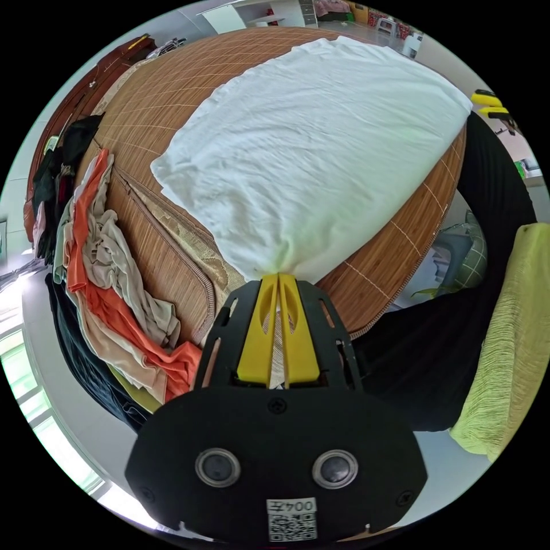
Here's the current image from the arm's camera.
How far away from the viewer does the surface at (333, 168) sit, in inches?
About 6 in

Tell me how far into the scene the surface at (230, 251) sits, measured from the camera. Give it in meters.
About 0.18 m

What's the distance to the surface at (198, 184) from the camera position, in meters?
About 0.19 m

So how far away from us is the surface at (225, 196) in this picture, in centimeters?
About 19 cm

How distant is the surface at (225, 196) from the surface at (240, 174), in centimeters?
About 4 cm

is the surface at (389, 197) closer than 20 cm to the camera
Yep

